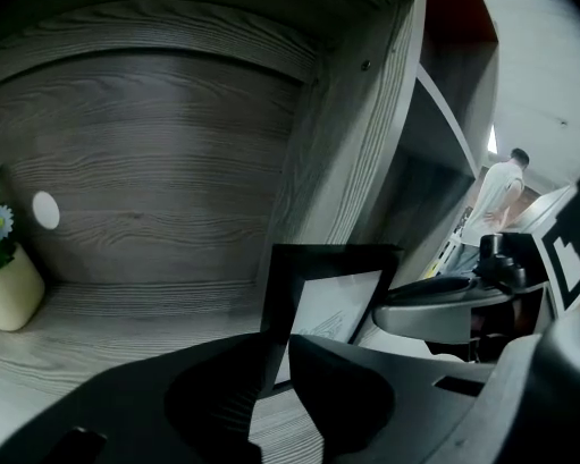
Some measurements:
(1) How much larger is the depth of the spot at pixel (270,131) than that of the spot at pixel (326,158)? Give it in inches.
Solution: 1.9 inches
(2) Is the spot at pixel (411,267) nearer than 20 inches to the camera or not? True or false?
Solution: true
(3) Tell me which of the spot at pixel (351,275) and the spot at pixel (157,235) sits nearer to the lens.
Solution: the spot at pixel (351,275)
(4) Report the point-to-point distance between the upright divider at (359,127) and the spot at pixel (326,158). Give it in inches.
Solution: 1.5 inches
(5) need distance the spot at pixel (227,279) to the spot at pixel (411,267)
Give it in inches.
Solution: 13.1 inches
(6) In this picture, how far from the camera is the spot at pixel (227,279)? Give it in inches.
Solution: 9.8 inches
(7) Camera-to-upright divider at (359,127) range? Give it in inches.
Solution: 4.0 inches
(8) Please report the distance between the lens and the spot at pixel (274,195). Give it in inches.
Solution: 8.6 inches
